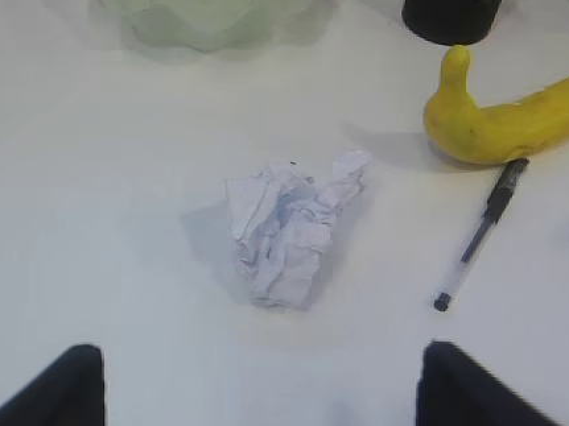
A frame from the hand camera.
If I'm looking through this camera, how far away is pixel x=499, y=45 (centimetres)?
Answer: about 58.4 cm
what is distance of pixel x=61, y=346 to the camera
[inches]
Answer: about 14.4 in
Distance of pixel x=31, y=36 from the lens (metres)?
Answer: about 0.537 m
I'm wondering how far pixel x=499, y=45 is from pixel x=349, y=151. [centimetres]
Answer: about 19.8 cm
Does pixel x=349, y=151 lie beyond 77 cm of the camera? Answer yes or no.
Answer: no
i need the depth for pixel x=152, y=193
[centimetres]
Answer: about 44.3 cm
